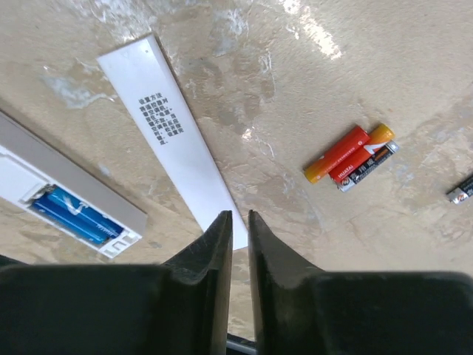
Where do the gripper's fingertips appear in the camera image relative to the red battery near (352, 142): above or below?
Below

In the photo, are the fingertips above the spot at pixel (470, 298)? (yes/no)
Yes

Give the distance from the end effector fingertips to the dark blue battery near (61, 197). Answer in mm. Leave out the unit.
94

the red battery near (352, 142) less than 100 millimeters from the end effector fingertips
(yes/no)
Yes

